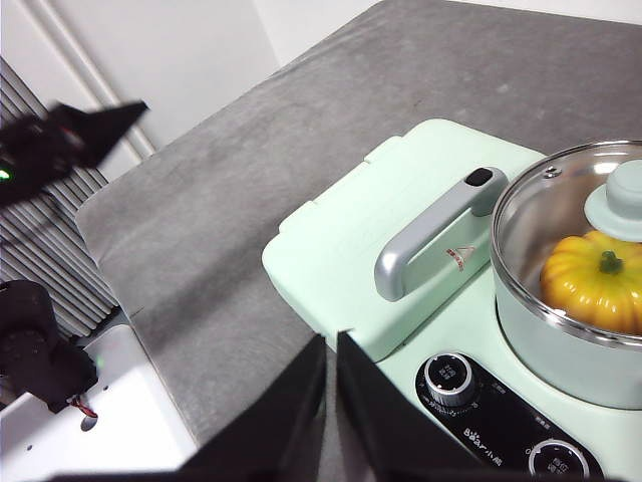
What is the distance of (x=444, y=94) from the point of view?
2.202 ft

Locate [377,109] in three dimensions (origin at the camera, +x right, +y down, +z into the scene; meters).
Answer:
(0.075, -0.200, 0.699)

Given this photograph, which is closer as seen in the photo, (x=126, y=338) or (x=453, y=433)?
(x=453, y=433)

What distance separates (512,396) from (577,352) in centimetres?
7.0

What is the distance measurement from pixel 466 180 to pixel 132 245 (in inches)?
19.74

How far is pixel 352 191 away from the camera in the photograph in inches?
17.96

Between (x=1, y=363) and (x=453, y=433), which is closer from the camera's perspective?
(x=453, y=433)

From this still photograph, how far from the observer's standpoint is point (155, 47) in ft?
4.765

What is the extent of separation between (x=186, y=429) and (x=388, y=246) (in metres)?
0.275

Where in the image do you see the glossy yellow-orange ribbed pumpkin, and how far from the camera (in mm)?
(592, 282), 296 mm

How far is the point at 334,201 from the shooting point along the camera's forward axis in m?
0.456

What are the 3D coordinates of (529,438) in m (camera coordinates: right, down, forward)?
(0.129, 0.129, 0.294)

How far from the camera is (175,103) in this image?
5.176 ft

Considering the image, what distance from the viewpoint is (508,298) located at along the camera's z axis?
294 millimetres

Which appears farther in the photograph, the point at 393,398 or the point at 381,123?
the point at 381,123

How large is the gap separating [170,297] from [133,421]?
0.151 metres

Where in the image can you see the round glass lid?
(577, 236)

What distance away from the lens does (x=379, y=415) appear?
0.080 metres

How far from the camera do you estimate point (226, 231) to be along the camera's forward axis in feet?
2.032
